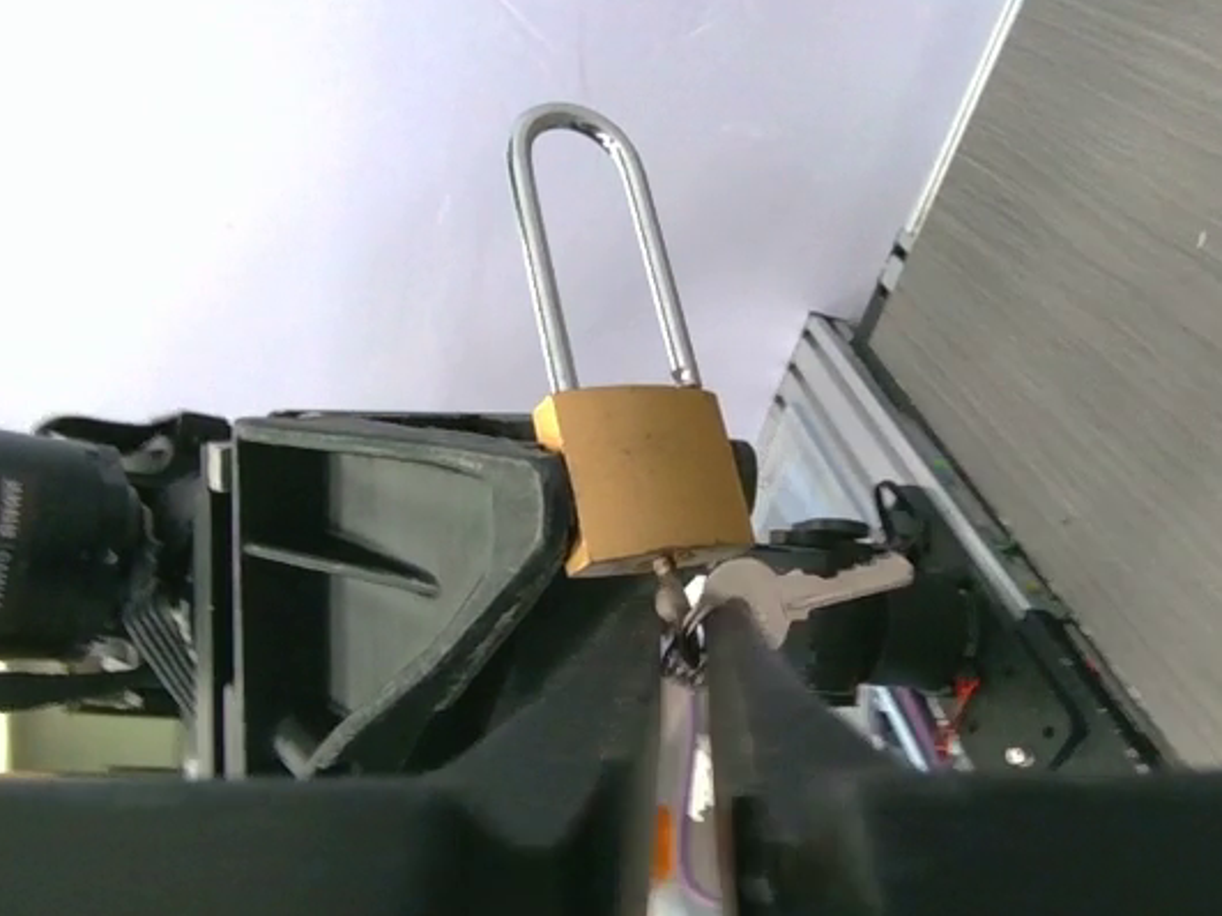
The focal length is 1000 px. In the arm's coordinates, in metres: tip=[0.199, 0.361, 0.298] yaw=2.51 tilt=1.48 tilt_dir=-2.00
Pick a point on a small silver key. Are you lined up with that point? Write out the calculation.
Small silver key: at (783, 597)
Where the gripper would land if it went straight down: (681, 616)
Offset right in the image ≈ 0.008 m
Offset up in the image ≈ 0.002 m
Image right, in the arm's axes = (cos(yaw), sin(yaw)) = (cos(2.51), sin(2.51)) = (-0.807, 0.590)
Image up, in the arm's axes = (-sin(yaw), cos(yaw)) = (-0.590, -0.807)
Move = offset right · image right + offset up · image up = 0.008 · (-0.807, 0.590) + 0.002 · (-0.590, -0.807) = (-0.008, 0.003) m
Target = tip + move = (0.199, 0.361) + (-0.008, 0.003) = (0.191, 0.364) m
Length of the move = √((-0.008)² + 0.003²) = 0.009 m
Lined up (within 0.02 m)? 0.009 < 0.02, so yes
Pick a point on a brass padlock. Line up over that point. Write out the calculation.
Brass padlock: at (636, 436)
Where the gripper would land if it went straight down: (681, 616)
Offset right in the image ≈ 0.015 m, after correcting for the viewing angle (in raw pixels, the point is left of the landing spot)
Offset up in the image ≈ 0.021 m
Image right, in the arm's axes = (cos(yaw), sin(yaw)) = (cos(2.51), sin(2.51)) = (-0.807, 0.590)
Image up, in the arm's axes = (-sin(yaw), cos(yaw)) = (-0.590, -0.807)
Move = offset right · image right + offset up · image up = 0.015 · (-0.807, 0.590) + 0.021 · (-0.590, -0.807) = (-0.024, -0.008) m
Target = tip + move = (0.199, 0.361) + (-0.024, -0.008) = (0.175, 0.353) m
Length of the move = √((-0.024)² + (-0.008)²) = 0.025 m
Already lined up (within 0.02 m)? 0.025 ≥ 0.02, so no
